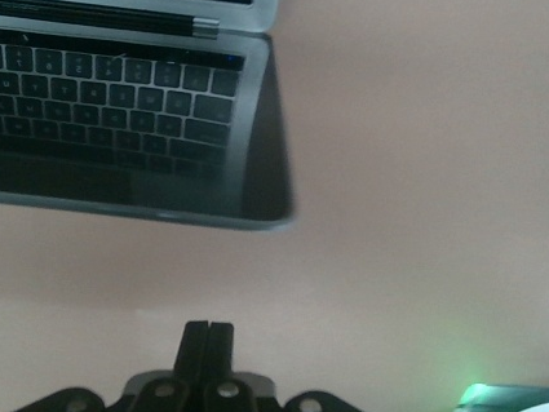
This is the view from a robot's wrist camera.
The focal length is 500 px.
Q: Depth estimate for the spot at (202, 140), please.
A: approx. 7.9 in
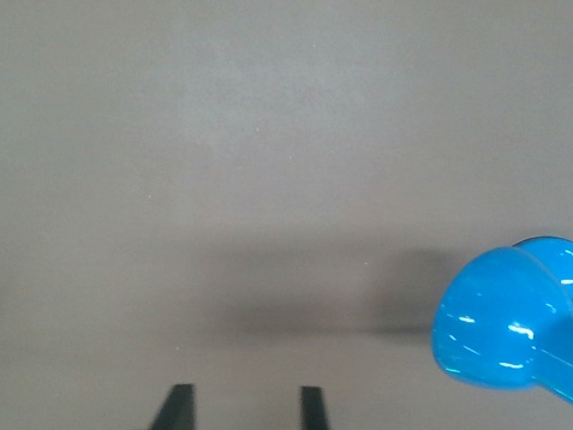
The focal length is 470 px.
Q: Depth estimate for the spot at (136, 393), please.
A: approx. 22.8 in
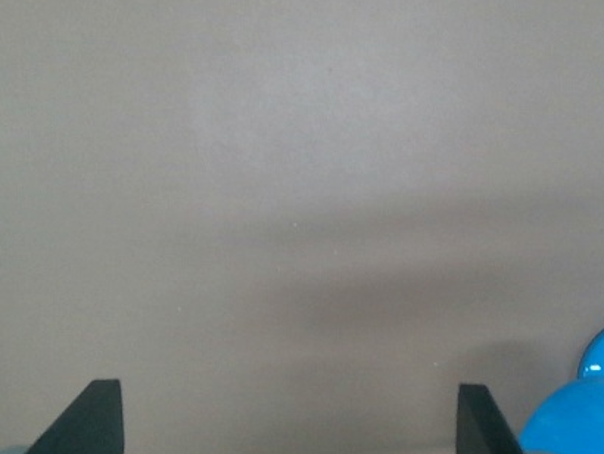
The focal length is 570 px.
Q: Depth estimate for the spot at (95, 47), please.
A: approx. 22.5 in
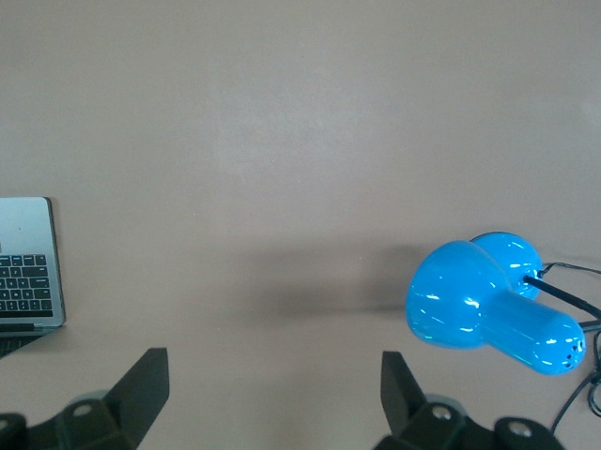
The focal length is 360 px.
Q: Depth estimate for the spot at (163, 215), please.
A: approx. 22.4 in
